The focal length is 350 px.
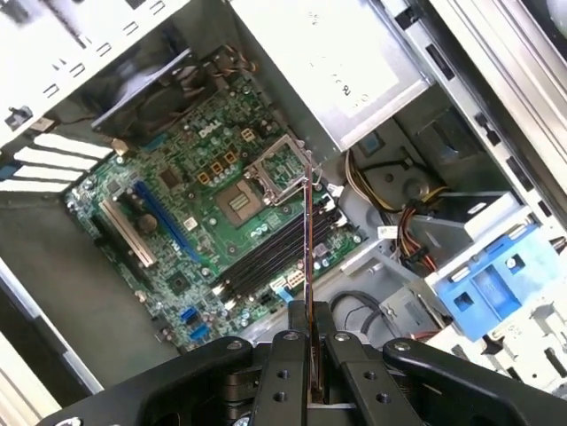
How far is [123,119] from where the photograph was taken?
264 millimetres

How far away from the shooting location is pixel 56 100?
0.228m

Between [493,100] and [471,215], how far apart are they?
0.257 feet

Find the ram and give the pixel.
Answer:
(307,240)

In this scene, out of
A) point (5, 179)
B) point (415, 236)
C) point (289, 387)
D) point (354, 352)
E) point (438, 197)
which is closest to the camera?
point (289, 387)

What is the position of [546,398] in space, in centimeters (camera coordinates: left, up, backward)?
(-6.0, -4.1, -7.9)

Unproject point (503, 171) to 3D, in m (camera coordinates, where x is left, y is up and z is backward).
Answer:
(-0.149, 0.031, -0.236)

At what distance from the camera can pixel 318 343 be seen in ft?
0.411

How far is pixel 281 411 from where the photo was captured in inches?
2.92

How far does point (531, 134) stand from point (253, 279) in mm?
282

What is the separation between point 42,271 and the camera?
30.1 centimetres

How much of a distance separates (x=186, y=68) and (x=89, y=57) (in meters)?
0.065

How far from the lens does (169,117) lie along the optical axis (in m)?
0.319

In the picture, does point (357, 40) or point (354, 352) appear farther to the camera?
point (357, 40)

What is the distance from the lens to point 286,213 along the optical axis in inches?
15.30

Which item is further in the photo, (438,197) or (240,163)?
(240,163)

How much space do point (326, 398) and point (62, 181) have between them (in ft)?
1.210

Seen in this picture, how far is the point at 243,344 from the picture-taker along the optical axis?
109 mm
